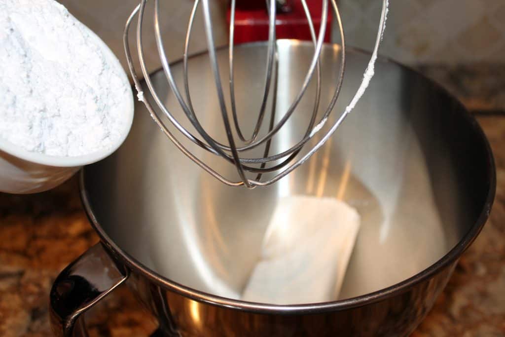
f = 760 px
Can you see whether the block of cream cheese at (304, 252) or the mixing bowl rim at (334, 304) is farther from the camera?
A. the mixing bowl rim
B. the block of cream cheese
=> B
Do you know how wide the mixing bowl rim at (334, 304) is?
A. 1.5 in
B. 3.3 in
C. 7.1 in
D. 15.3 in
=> C
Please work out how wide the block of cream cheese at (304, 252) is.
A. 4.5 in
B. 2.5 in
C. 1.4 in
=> B
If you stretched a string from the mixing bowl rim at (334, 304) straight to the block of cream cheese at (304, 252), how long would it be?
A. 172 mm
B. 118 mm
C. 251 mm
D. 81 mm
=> A
